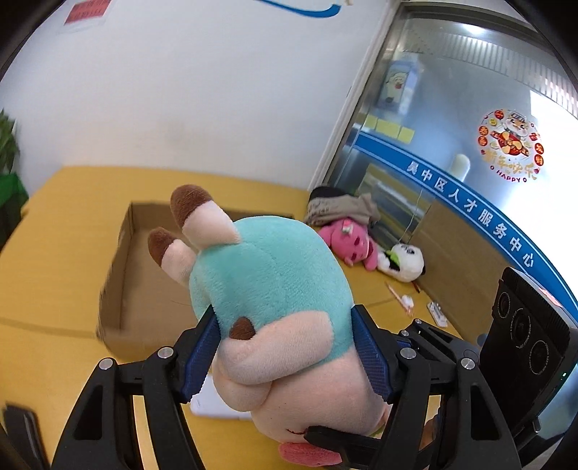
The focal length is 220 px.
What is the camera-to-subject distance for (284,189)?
1.117m

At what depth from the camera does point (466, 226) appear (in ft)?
2.059

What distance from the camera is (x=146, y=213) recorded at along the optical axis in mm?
442

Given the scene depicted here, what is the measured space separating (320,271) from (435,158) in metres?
0.963

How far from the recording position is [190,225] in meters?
0.098

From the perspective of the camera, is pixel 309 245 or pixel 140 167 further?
pixel 140 167

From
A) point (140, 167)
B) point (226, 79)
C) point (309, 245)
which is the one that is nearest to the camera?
point (309, 245)

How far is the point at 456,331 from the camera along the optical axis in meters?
0.615

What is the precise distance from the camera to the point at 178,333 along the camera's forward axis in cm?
31.7

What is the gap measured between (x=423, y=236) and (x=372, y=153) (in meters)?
0.504

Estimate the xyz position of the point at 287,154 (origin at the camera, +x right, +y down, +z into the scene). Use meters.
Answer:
(0.011, -0.475, 1.062)

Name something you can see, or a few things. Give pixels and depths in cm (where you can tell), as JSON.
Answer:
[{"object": "open cardboard box", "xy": [145, 289], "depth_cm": 35.1}, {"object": "pink plush", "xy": [347, 242], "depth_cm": 67.7}, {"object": "panda plush", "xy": [404, 260], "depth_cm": 70.8}, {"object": "plush toy", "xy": [274, 274], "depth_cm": 9.8}, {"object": "yellow table", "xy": [54, 235]}]

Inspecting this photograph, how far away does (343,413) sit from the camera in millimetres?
76

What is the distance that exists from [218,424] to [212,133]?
3.229 feet

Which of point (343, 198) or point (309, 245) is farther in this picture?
point (343, 198)

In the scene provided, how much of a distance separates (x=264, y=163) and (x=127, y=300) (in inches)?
35.75

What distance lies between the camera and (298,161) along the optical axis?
1116 mm

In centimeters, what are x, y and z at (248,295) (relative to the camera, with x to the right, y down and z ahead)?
(-1.6, 2.1, 9.6)
